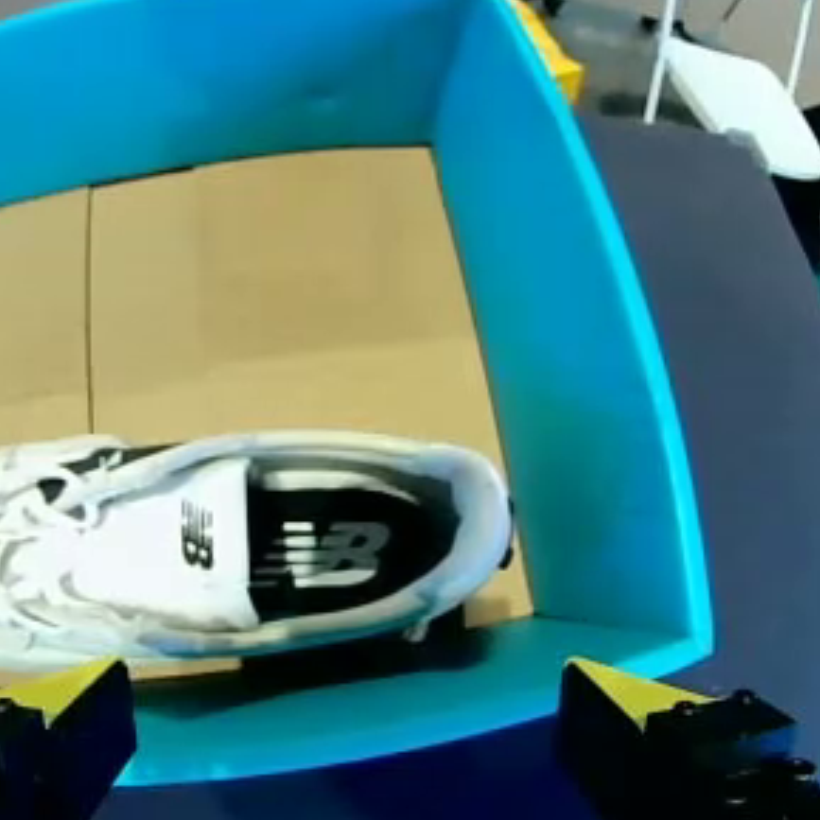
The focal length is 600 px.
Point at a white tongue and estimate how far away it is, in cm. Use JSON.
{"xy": [165, 554], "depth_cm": 18.1}
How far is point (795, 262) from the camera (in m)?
0.365
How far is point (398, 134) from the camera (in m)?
0.324
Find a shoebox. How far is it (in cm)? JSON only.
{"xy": [270, 134], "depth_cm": 30.8}
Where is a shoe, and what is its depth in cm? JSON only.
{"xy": [239, 546], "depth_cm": 17.6}
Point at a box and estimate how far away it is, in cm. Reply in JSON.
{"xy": [171, 78], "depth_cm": 24.8}
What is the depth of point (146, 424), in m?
0.292
